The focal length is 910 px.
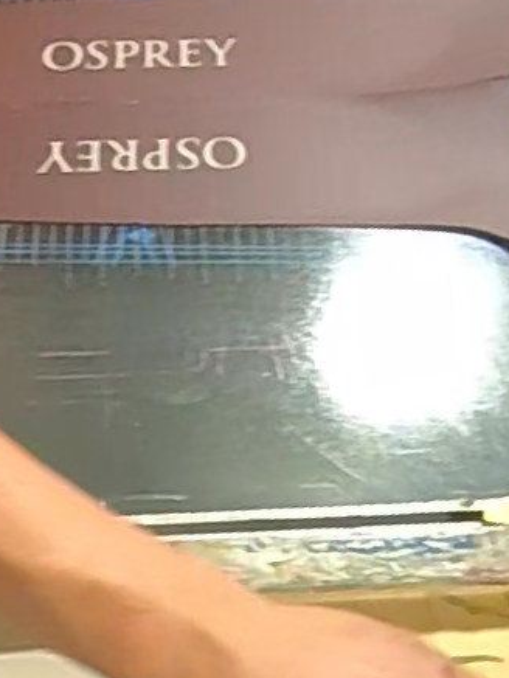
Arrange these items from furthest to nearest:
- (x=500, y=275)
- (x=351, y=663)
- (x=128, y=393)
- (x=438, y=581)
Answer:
(x=500, y=275)
(x=128, y=393)
(x=438, y=581)
(x=351, y=663)

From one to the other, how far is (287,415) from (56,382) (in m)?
0.129

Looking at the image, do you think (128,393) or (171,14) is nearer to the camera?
(128,393)

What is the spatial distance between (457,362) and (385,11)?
290 mm

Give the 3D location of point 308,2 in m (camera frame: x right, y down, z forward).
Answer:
(0.038, -0.242, 0.684)

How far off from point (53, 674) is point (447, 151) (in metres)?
0.393

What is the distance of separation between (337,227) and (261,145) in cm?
7.8

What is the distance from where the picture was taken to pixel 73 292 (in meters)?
0.536

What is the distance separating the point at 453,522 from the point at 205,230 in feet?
0.763

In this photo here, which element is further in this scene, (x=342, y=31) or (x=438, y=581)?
(x=342, y=31)

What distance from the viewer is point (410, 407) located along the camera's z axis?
0.502 meters

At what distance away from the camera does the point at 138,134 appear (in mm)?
595

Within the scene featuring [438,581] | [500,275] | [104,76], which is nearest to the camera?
[438,581]

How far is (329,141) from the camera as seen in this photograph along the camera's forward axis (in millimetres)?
598

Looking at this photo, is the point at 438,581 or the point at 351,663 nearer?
the point at 351,663

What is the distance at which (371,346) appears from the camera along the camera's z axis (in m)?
0.521

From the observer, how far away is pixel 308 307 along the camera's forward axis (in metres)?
0.531

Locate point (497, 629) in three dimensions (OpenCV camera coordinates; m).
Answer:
(0.118, 0.140, 0.436)

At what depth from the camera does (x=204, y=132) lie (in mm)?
599

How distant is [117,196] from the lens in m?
0.569

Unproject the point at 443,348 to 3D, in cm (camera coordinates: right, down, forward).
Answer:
(10.7, 0.6, 52.4)

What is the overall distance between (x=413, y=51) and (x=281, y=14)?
0.101 meters

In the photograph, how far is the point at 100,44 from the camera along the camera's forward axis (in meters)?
0.638
